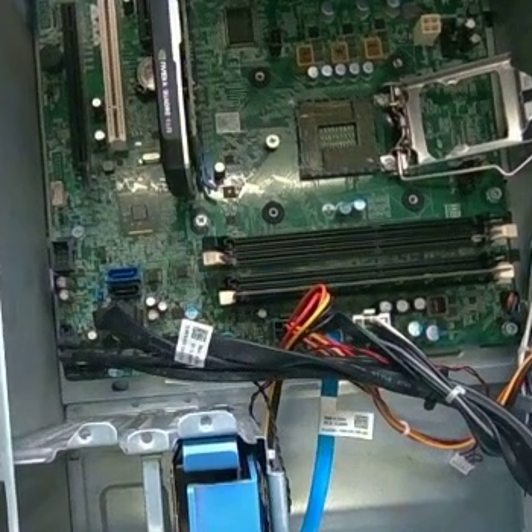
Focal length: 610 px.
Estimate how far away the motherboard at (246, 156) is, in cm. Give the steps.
Real size ≈ 23.5 cm
Edges: (44, 156), (491, 156)
Apparent size = 491 − 44 = 447 px
Depth = focal length × real size ÷ apparent size = 610 × 23.5 ÷ 447 = 32.1 cm
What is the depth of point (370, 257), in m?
0.315
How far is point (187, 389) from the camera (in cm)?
33.0
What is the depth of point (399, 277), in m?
0.288
